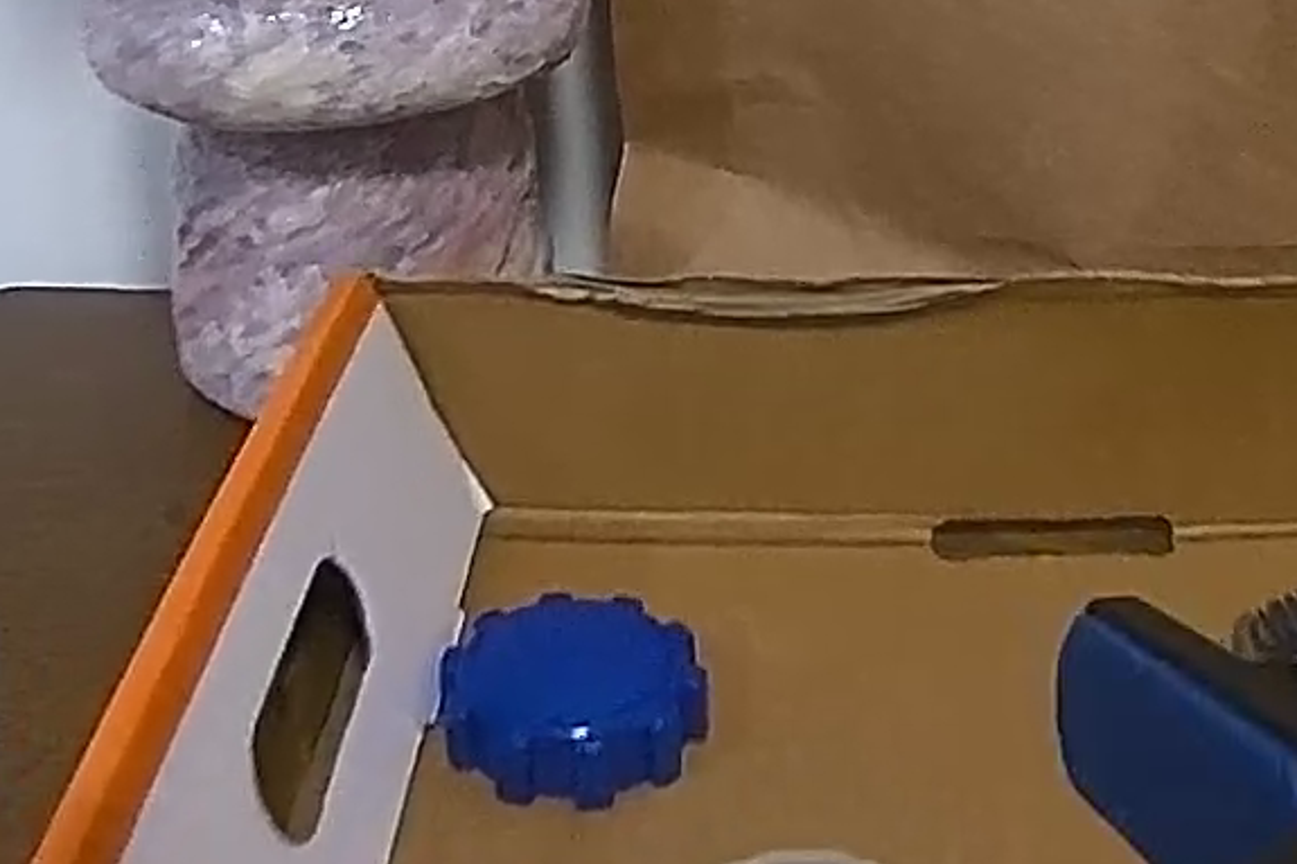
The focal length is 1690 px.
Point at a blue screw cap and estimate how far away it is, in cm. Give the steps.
Pixel: (578, 704)
Edges: (439, 692), (707, 710)
Size in the image = √((707 - 439)² + (710 - 692)²) = 269 px
Physical size ≈ 5.3 cm
Depth = focal length × physical size / size in the image = 1690 × 5.3 / 269 = 33.3 cm
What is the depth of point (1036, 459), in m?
0.376
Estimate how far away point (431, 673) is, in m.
0.336
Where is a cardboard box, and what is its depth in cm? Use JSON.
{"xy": [878, 490], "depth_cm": 38.5}
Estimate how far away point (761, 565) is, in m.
0.380
